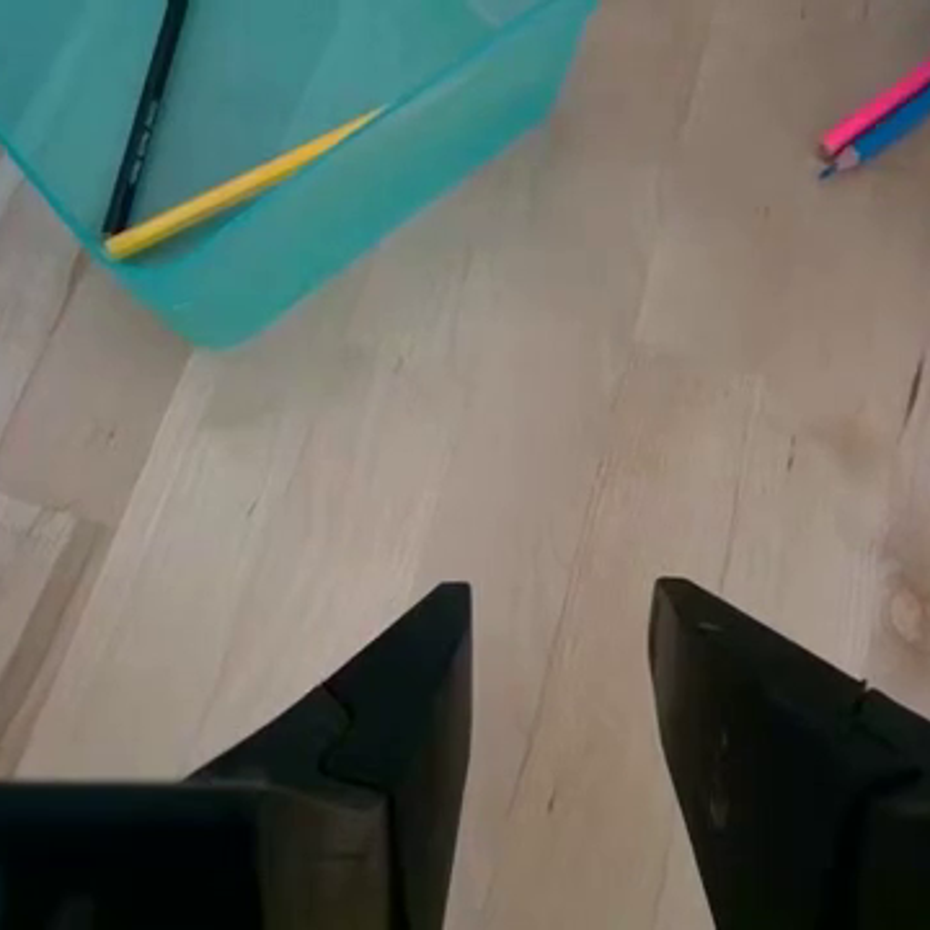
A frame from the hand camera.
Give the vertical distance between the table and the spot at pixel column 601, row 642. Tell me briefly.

The spot at pixel column 601, row 642 is 0mm above the table.

